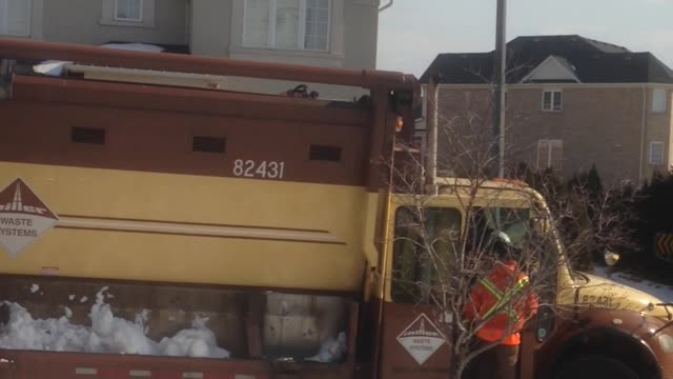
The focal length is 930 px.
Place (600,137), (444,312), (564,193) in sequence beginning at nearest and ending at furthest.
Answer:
(444,312)
(564,193)
(600,137)

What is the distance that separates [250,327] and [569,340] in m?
2.46

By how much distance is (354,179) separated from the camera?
652 cm

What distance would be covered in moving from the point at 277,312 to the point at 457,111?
2.28 metres

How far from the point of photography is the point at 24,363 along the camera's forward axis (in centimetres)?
609

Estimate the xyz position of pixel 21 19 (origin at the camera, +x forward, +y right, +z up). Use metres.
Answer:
(17.86, -6.08, 3.28)

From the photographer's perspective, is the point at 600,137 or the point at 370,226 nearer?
the point at 370,226

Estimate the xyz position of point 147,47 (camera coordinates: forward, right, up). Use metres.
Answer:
(17.33, -3.53, 2.65)

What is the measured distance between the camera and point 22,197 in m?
6.27

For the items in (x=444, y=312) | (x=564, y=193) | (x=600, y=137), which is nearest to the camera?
(x=444, y=312)

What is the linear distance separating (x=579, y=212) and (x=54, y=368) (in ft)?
17.0

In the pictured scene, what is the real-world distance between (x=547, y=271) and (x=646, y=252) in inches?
670

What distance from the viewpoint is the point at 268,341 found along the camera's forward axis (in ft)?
21.4

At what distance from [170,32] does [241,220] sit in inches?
514

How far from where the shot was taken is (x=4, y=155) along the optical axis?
627 cm

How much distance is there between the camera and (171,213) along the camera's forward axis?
6375mm

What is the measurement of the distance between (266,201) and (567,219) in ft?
9.03

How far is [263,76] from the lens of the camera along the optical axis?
634 cm

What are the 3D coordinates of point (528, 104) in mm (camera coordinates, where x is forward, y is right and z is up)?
(42719, 8855, 3906)

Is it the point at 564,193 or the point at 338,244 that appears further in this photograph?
the point at 564,193

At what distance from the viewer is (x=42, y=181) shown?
248 inches

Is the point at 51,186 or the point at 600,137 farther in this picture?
the point at 600,137

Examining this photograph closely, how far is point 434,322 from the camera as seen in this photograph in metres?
6.43
